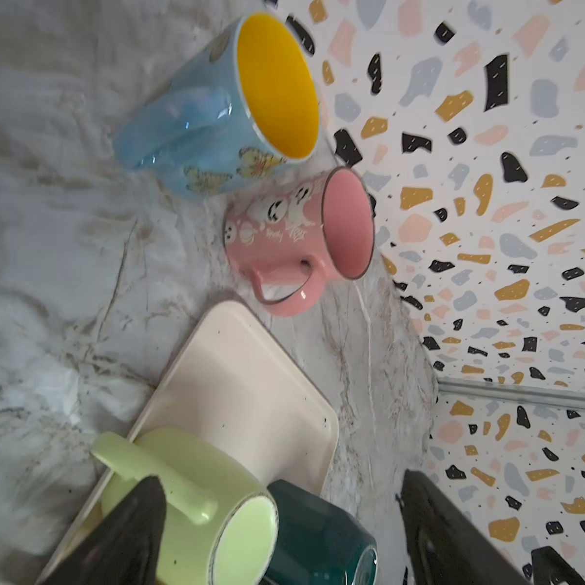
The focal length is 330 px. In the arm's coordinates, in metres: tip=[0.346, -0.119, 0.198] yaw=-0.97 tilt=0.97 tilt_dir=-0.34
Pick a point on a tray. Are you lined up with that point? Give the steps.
Tray: pixel (237, 395)
Going straight down, the gripper lands at: (58, 400)
Gap right in the picture ≈ 0.151 m
Gap up in the picture ≈ -0.020 m
Picture right, in the arm's axes = (cos(yaw), sin(yaw)) = (cos(-0.97), sin(-0.97)) = (0.565, -0.825)
Picture up, in the arm's axes = (-sin(yaw), cos(yaw)) = (0.825, 0.565)
Move = gap right × picture right + gap up × picture up = 0.151 × (0.565, -0.825) + (-0.020) × (0.825, 0.565) = (0.069, -0.136) m
Target = tip + move = (0.346, -0.119) + (0.069, -0.136) = (0.415, -0.255) m
Length of the move = √(0.069² + (-0.136)²) = 0.153 m
Lined up (within 0.02 m)? 0.153 ≥ 0.02, so no
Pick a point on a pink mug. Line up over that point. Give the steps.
Pink mug: pixel (302, 234)
Going straight down, the gripper lands at: (58, 400)
Gap right in the picture ≈ 0.128 m
Gap up in the picture ≈ 0.110 m
Picture right, in the arm's axes = (cos(yaw), sin(yaw)) = (cos(-0.97), sin(-0.97)) = (0.565, -0.825)
Picture up, in the arm's axes = (-sin(yaw), cos(yaw)) = (0.825, 0.565)
Move = gap right × picture right + gap up × picture up = 0.128 × (0.565, -0.825) + 0.110 × (0.825, 0.565) = (0.163, -0.043) m
Target = tip + move = (0.346, -0.119) + (0.163, -0.043) = (0.509, -0.162) m
Length of the move = √(0.163² + (-0.043)²) = 0.169 m
Lined up to begin with (within 0.02 m)? 0.169 ≥ 0.02, so no
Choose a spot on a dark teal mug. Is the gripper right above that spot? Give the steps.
Dark teal mug: pixel (324, 549)
Going straight down, the gripper lands at: (58, 400)
Gap right in the picture ≈ 0.179 m
Gap up in the picture ≈ -0.139 m
Picture right, in the arm's axes = (cos(yaw), sin(yaw)) = (cos(-0.97), sin(-0.97)) = (0.565, -0.825)
Picture up, in the arm's axes = (-sin(yaw), cos(yaw)) = (0.825, 0.565)
Move = gap right × picture right + gap up × picture up = 0.179 × (0.565, -0.825) + (-0.139) × (0.825, 0.565) = (-0.014, -0.226) m
Target = tip + move = (0.346, -0.119) + (-0.014, -0.226) = (0.332, -0.345) m
Length of the move = √((-0.014)² + (-0.226)²) = 0.226 m
Lined up (within 0.02 m)? 0.226 ≥ 0.02, so no
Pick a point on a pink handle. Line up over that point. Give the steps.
Pink handle: pixel (302, 299)
Going straight down, the gripper lands at: (58, 400)
Gap right in the picture ≈ 0.123 m
Gap up in the picture ≈ 0.063 m
Picture right, in the arm's axes = (cos(yaw), sin(yaw)) = (cos(-0.97), sin(-0.97)) = (0.565, -0.825)
Picture up, in the arm's axes = (-sin(yaw), cos(yaw)) = (0.825, 0.565)
Move = gap right × picture right + gap up × picture up = 0.123 × (0.565, -0.825) + 0.063 × (0.825, 0.565) = (0.121, -0.066) m
Target = tip + move = (0.346, -0.119) + (0.121, -0.066) = (0.467, -0.185) m
Length of the move = √(0.121² + (-0.066)²) = 0.138 m
Lined up to begin with (within 0.02 m)? 0.138 ≥ 0.02, so no
